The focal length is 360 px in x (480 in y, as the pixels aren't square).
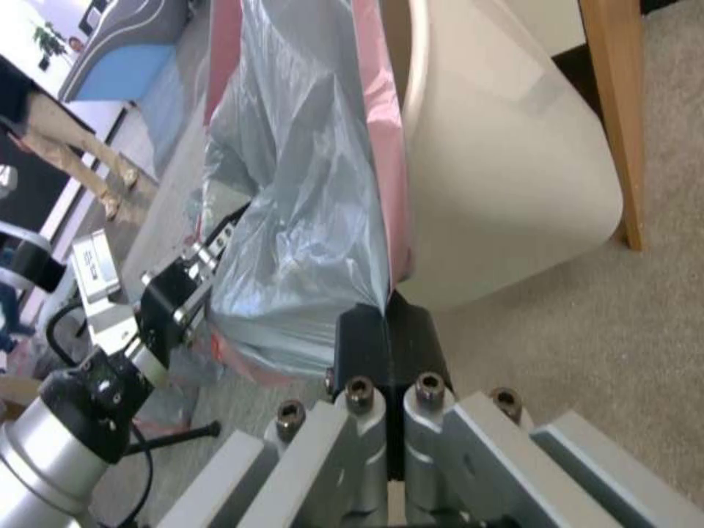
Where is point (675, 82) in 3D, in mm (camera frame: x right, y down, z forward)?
(506, -217, 557)

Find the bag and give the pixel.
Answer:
[301, 182]

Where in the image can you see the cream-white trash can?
(513, 168)

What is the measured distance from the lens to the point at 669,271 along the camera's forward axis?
0.466m

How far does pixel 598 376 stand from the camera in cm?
46.7

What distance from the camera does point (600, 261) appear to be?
51.9 cm

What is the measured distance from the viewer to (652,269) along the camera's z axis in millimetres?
477

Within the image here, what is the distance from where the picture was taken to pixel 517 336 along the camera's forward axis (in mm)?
552

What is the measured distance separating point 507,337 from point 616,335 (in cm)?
14.1

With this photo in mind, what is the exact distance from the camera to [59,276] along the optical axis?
2231 mm

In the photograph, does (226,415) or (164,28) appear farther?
(164,28)

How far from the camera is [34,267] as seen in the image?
2.134 metres

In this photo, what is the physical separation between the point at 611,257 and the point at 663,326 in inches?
3.71

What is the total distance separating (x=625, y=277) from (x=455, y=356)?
25.4 centimetres

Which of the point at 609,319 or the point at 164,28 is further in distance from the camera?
the point at 164,28

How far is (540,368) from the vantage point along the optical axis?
0.513 meters

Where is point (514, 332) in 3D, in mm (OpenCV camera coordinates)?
(251, 77, 557)

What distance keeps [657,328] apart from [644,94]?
12.34 inches

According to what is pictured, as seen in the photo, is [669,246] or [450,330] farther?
[450,330]
